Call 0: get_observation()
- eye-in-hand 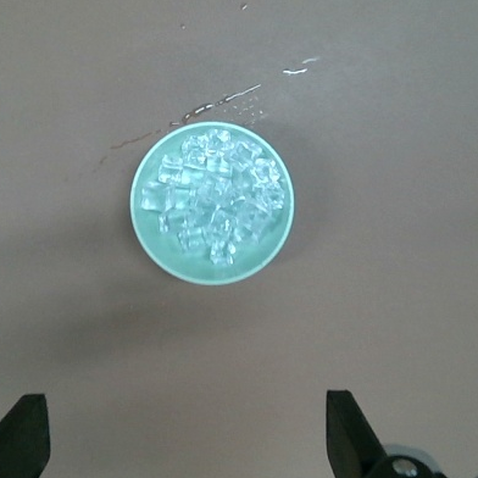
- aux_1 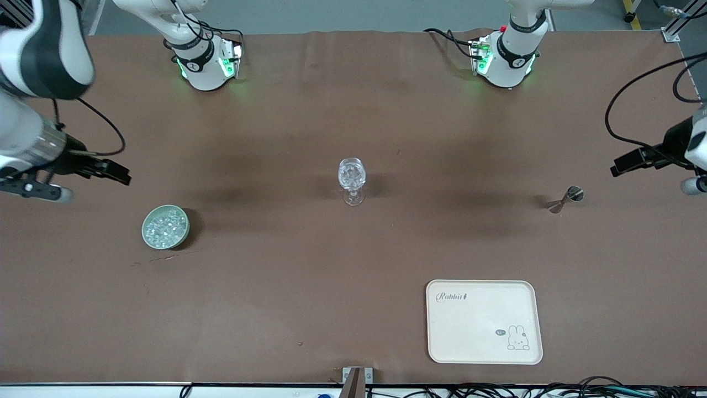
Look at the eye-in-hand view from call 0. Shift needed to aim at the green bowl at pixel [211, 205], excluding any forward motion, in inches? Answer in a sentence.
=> Slide 0.3 in to the right and 2.0 in up.
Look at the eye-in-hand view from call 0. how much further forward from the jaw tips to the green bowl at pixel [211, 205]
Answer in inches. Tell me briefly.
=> Around 10.1 in forward.
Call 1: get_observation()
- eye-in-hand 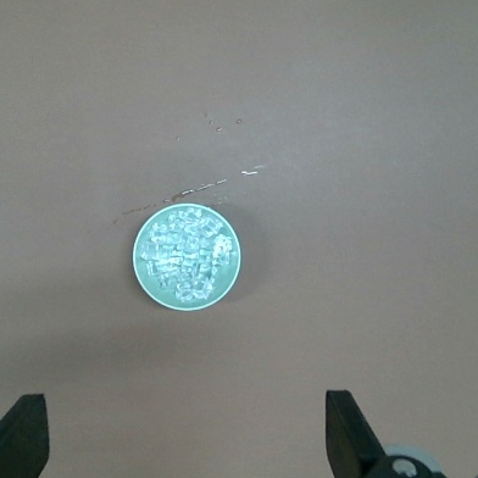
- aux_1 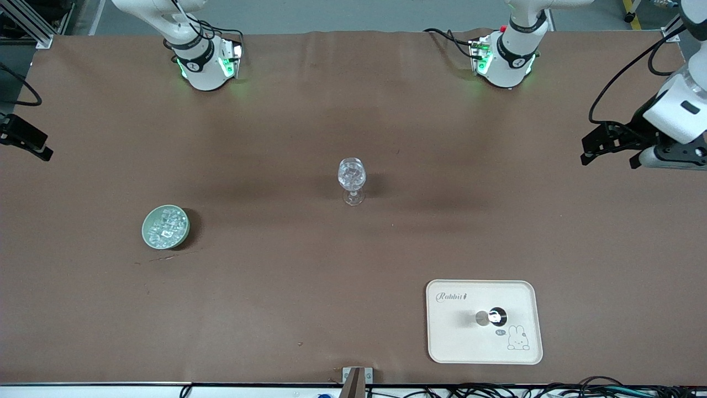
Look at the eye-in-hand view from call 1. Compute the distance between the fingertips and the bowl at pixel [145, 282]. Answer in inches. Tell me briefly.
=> Around 17.5 in to the bowl at pixel [145, 282].
